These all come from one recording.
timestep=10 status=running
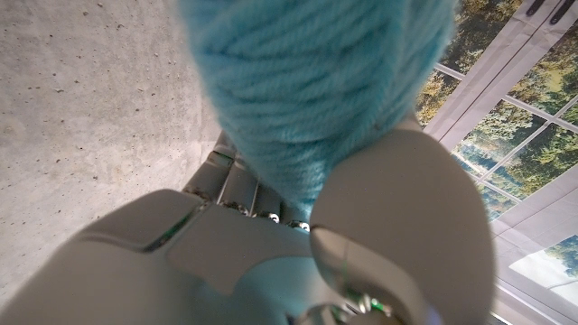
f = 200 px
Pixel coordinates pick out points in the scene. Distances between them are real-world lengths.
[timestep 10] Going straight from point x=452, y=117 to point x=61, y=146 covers 95.0 centimeters.
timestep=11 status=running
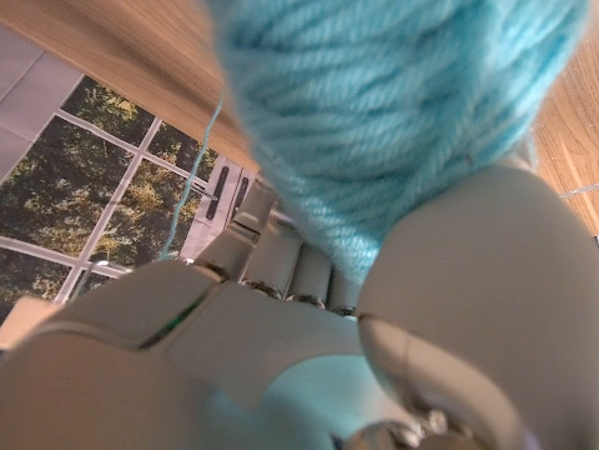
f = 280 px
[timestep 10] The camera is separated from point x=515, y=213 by 60.9 centimeters.
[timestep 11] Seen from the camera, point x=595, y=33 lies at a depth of 28.4 centimeters.
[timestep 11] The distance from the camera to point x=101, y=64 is 50.9 centimeters.
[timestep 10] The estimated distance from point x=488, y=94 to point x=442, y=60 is 14.1 centimeters.
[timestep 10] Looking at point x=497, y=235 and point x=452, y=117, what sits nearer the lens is point x=452, y=117.
